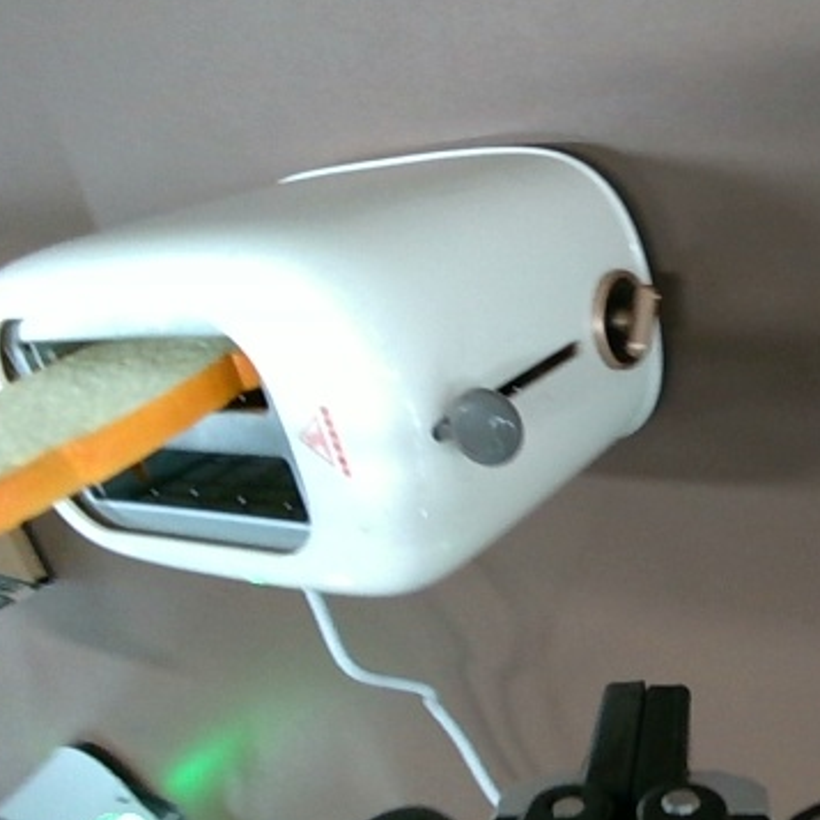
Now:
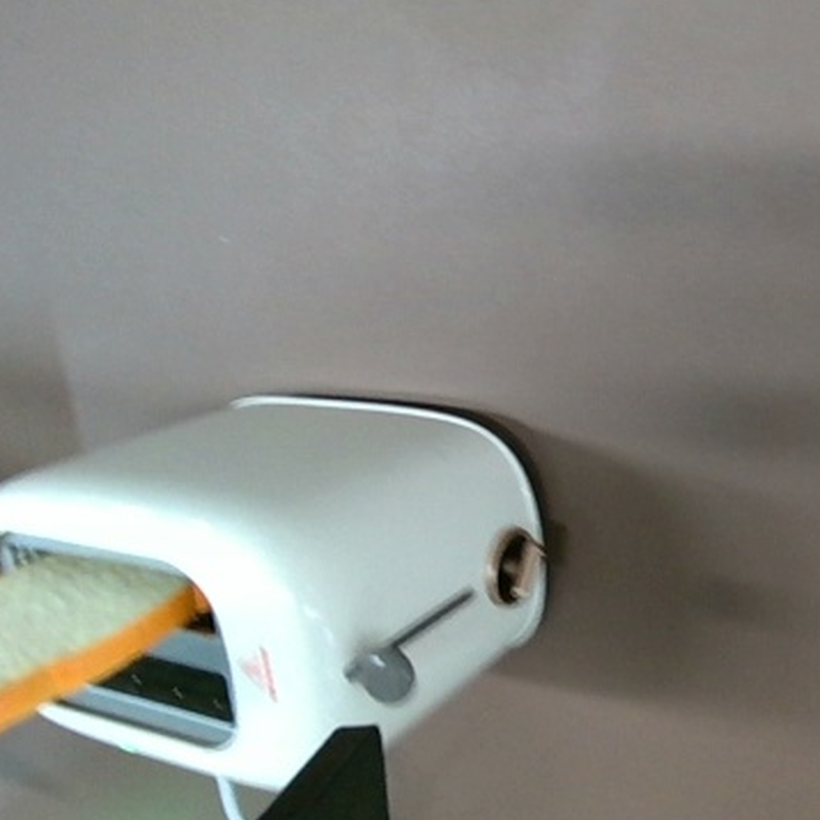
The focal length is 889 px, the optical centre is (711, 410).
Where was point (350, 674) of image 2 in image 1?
[438, 431]
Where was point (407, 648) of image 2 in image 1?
[507, 397]
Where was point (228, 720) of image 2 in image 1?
[302, 519]
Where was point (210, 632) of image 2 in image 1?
[262, 409]
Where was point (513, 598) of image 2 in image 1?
[629, 357]
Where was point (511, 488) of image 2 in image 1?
[610, 222]
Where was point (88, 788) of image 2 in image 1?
[203, 660]
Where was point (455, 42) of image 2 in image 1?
out of view
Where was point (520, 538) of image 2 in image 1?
[628, 283]
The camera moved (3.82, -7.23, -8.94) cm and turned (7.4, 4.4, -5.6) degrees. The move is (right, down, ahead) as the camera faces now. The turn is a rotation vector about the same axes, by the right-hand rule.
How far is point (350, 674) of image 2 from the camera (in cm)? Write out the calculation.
Same point in image 1: (438, 431)
Lens distortion: small
Corrected for the turn = (438, 431) rotated by (-7.4, -4.4, 5.6) degrees = (352, 518)
Disparity in y = 518 - 674 = -156 px
Pixels from centre = 518 - 410 = 108 px
Depth = (focal length * move down - pixels from centre * move ahead) / disparity = (889 * (-7.23) - 108 * (-8.94)) / (-156) = (-6427.47 - (-965.52)) / (-156) = -5461.95 / (-156) = 35.0 cm
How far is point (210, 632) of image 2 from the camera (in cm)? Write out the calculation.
Same point in image 1: (262, 409)
Lens distortion: small
Corrected for the turn = (262, 409) rotated by (-7.4, -4.4, 5.6) degrees = (167, 477)
Disparity in y = 477 - 632 = -155 px
Pixels from centre = 477 - 410 = 67 px
Depth = (focal length * move down - pixels from centre * move ahead) / disparity = (889 * (-7.23) - 67 * (-8.94)) / (-155) = (-6427.47 - (-598.98)) / (-155) = -5828.49 / (-155) = 37.6 cm
